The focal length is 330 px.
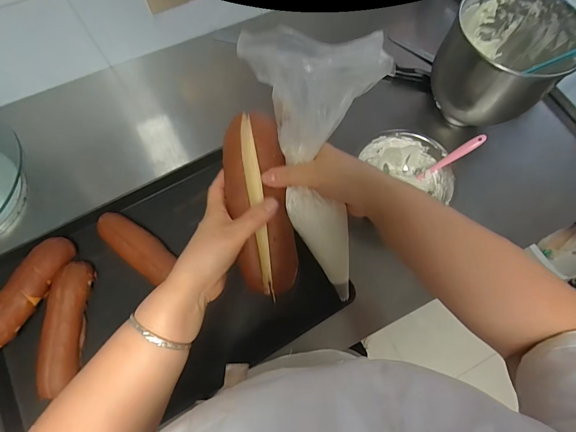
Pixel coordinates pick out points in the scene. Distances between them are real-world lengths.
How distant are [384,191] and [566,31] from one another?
0.593m

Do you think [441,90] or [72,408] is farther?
[441,90]

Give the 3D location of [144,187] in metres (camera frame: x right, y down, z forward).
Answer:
(-0.285, -0.056, 0.655)

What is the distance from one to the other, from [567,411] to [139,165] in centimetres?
101.1

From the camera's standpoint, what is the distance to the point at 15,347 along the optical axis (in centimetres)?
56.8

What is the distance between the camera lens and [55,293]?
1.862 ft

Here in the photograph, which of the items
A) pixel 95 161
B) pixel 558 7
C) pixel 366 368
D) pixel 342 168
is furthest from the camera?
pixel 95 161

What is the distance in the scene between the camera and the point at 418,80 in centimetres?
79.0

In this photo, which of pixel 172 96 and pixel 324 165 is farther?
pixel 172 96

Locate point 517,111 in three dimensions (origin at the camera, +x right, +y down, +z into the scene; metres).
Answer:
(0.464, -0.211, 0.668)

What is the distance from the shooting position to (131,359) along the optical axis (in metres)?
0.295

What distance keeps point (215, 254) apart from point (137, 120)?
75.0 cm

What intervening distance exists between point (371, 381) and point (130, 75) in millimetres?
899

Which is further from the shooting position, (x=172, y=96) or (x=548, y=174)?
(x=172, y=96)

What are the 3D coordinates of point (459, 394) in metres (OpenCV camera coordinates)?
(0.123, 0.128, 0.237)

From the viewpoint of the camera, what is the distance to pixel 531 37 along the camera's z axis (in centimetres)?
66.3

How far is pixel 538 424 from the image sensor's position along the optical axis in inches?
8.09

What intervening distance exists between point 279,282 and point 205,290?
79 mm

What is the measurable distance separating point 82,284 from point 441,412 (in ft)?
1.946

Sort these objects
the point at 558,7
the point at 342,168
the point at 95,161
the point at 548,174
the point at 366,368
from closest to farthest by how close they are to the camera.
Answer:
the point at 366,368 < the point at 342,168 < the point at 558,7 < the point at 548,174 < the point at 95,161

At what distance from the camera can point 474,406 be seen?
0.225 metres

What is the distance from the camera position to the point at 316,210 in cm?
33.7

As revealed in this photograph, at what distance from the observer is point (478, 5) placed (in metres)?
0.631
